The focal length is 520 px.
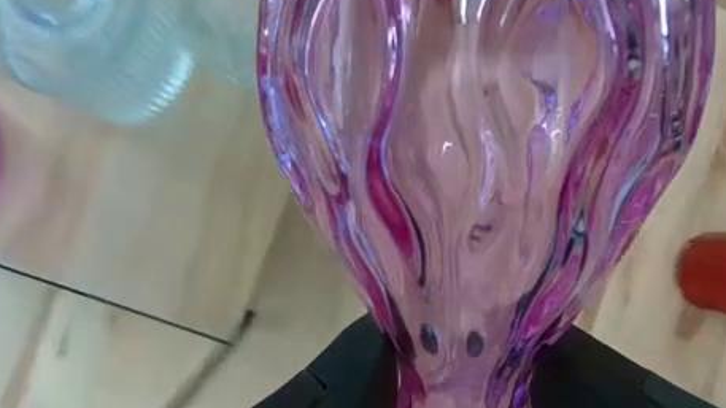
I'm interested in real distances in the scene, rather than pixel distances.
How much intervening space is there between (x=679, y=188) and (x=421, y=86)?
31.9 cm

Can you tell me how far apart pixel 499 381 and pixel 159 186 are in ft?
0.733

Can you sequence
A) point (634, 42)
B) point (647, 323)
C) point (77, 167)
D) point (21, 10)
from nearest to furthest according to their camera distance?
point (634, 42), point (21, 10), point (77, 167), point (647, 323)

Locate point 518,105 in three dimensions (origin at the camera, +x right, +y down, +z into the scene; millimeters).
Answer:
(21, -13, 69)

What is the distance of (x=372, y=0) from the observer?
6.9 cm

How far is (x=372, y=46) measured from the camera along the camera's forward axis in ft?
0.230

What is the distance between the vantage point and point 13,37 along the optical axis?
19.2 centimetres

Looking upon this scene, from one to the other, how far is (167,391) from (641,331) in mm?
295

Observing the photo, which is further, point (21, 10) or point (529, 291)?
point (21, 10)

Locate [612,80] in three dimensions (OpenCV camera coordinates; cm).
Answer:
(3.4, -1.7, 6.8)

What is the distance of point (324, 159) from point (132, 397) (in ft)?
0.934

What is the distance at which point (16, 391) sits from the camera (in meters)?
0.300

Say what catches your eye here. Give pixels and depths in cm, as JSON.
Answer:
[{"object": "pale pink ribbed vase", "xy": [483, 157], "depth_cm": 7.0}]

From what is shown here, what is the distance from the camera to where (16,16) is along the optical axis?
7.48 inches

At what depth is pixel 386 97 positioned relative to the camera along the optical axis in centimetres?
7.1

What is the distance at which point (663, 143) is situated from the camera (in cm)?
7.0

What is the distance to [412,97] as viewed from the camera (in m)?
0.070

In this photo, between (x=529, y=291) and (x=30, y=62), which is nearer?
(x=529, y=291)
